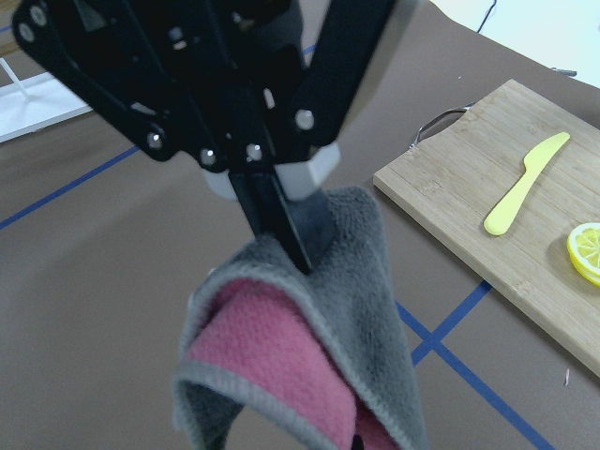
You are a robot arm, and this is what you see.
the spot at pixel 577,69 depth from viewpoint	731mm
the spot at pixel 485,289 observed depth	410mm
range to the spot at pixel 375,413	152mm
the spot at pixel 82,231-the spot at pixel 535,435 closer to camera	the spot at pixel 535,435
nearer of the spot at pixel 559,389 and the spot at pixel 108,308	the spot at pixel 559,389
